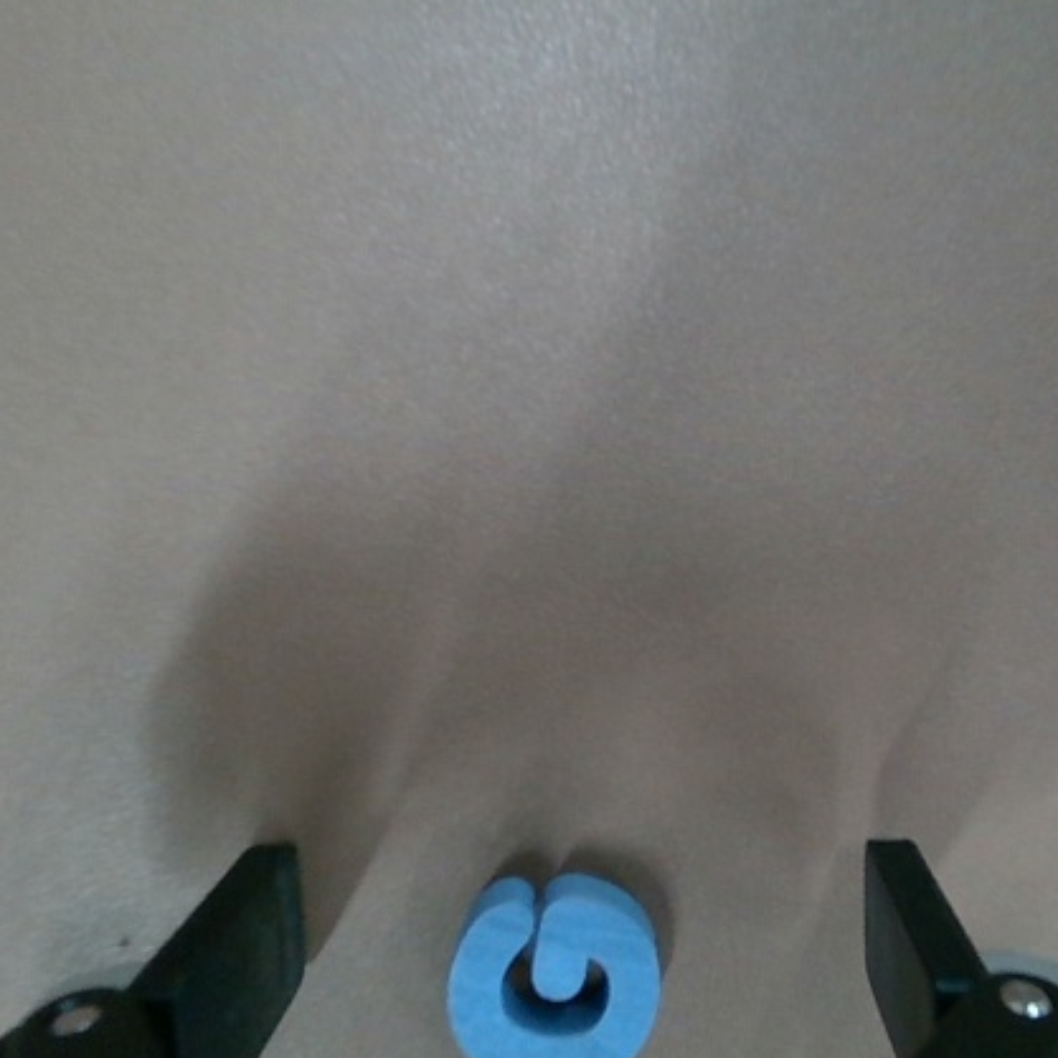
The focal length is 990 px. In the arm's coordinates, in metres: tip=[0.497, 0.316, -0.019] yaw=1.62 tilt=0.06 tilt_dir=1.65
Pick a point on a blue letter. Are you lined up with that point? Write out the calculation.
Blue letter: pixel (554, 983)
Spot straight below the gripper: (583, 861)
Error right in the image ~ -0.004 m
Error up in the image ~ -0.009 m
Image right, in the arm's axes = (cos(yaw), sin(yaw)) = (cos(1.62), sin(1.62)) = (-0.049, 0.999)
Image up, in the arm's axes = (-sin(yaw), cos(yaw)) = (-0.999, -0.049)
Move = error right * image right + error up * image up = -0.004 * (-0.049, 0.999) + (-0.009) * (-0.999, -0.049) = (0.009, -0.004) m
Goal = tip + move = (0.497, 0.316) + (0.009, -0.004) = (0.506, 0.312) m
Length of the move = sqrt(0.009**2 + (-0.004)**2) = 0.010 m
Lined up (within 0.02 m)? 0.010 < 0.02, so yes
